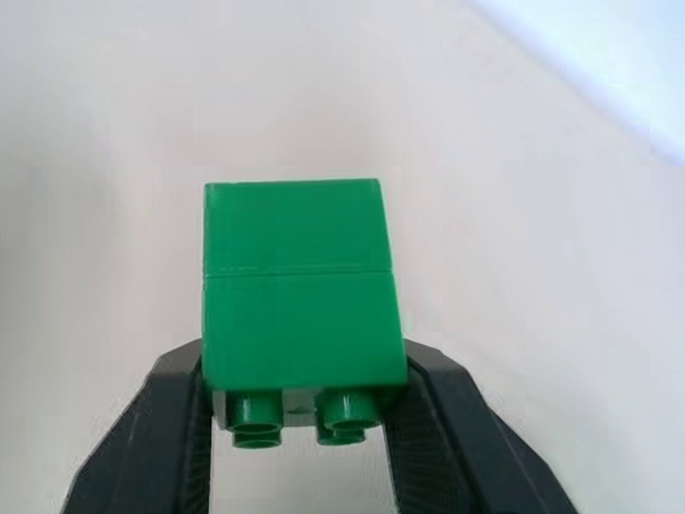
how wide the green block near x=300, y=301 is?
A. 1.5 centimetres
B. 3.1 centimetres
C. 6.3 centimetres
B.

